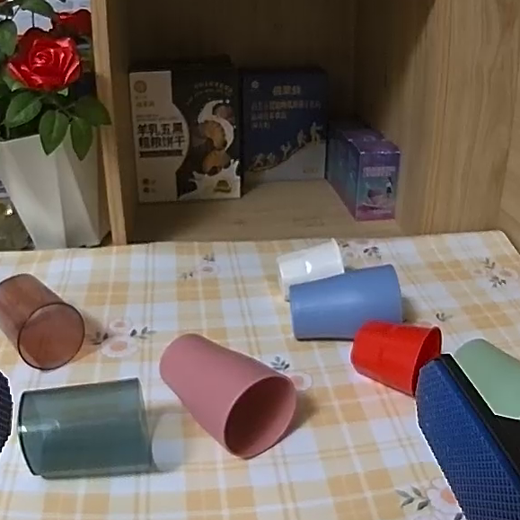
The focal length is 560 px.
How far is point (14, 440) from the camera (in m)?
0.42
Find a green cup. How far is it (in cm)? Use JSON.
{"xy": [515, 388], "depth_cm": 36.4}
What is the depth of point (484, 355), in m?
0.42
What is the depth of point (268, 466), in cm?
39.6
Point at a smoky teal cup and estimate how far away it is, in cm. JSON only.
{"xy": [84, 428], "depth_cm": 36.5}
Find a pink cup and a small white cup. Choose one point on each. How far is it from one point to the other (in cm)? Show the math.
Pink cup: pixel (230, 392), depth ≈ 38.2 cm
Small white cup: pixel (311, 262), depth ≈ 58.5 cm
Offset in the image plane ≈ 12.2 cm
Depth offset = 58.5 - 38.2 = 20.3 cm
Distance = √(offset in the image plane² + depth offset²) = √(12.2² + 20.3²) = 23.7 cm
